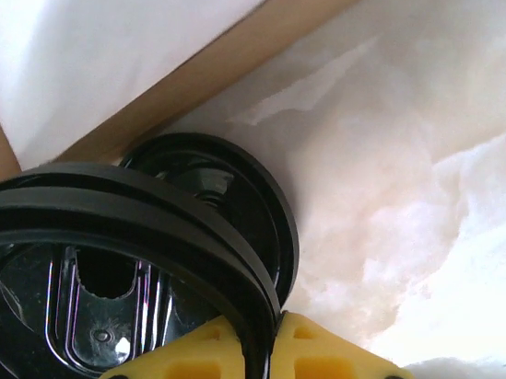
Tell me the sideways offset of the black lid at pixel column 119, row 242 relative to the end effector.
About 0.025 meters left, I think.

